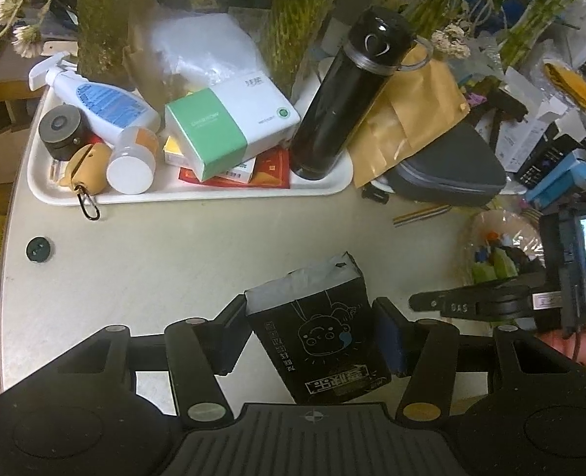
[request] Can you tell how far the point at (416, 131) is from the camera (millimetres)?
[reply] 436
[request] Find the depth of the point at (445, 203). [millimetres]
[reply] 506
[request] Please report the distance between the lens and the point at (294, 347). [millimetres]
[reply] 135
